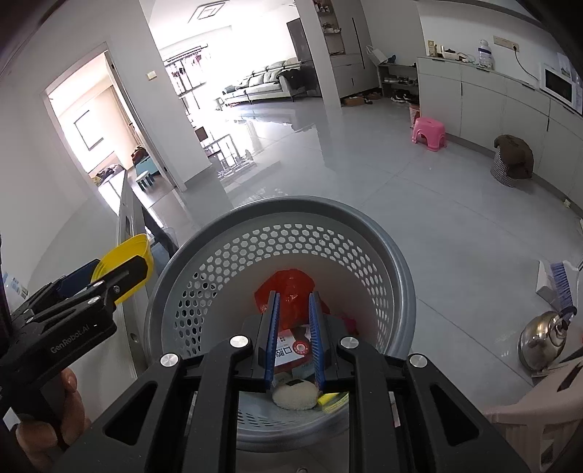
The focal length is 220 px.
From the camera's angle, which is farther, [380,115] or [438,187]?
[380,115]

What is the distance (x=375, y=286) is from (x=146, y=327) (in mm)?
238

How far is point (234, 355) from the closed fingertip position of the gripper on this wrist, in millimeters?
64

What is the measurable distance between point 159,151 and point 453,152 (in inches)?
106.94

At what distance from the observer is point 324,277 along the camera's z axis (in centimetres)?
30.1

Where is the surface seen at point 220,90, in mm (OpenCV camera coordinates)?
(-2081, -4573, 5032)

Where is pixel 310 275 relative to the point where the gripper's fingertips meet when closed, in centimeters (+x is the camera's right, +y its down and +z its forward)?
(2.3, 0.1, 18.3)

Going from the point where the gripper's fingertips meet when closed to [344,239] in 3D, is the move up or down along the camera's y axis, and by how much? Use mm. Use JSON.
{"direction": "up", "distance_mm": 46}

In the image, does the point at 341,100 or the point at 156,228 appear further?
the point at 341,100

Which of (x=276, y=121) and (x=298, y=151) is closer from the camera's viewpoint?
(x=298, y=151)

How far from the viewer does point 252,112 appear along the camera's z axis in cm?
385.8

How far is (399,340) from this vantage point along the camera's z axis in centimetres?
12.6

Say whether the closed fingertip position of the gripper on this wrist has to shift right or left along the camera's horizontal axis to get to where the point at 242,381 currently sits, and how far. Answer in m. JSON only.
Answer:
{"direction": "left", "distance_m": 0.018}

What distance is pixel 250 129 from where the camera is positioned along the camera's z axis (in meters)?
3.012

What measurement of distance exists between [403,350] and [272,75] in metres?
5.509

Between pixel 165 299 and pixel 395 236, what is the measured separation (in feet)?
3.540

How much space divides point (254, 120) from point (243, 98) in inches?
82.10

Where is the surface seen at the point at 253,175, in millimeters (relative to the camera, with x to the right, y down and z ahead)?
(-360, -658, 1920)

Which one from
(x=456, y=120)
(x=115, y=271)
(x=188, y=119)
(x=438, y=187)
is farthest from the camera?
(x=188, y=119)

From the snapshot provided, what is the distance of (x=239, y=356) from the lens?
7.0cm

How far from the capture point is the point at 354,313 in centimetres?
27.9

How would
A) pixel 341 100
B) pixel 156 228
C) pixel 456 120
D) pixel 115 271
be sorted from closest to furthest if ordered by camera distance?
pixel 115 271 → pixel 156 228 → pixel 456 120 → pixel 341 100

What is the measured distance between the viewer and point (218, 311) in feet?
0.961

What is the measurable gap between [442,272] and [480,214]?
21.48 inches

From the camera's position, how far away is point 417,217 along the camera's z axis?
110.0cm

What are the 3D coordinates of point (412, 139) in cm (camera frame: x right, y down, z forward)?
(111.8, -102.6, 170.5)

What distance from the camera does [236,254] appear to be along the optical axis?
296 mm
